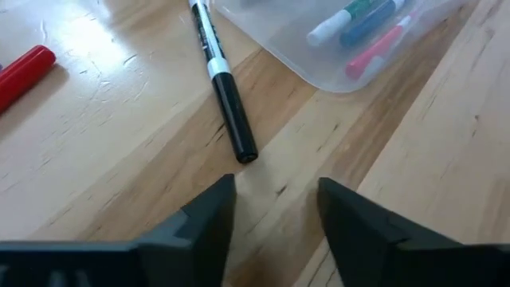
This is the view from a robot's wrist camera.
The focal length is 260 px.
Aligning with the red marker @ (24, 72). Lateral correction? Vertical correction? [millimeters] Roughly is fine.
Left 120 millimetres, up 47 millimetres.
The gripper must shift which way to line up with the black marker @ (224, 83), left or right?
Left.
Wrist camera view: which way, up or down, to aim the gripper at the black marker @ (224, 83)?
Up.
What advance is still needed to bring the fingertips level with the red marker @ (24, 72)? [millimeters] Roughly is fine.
28 millimetres.
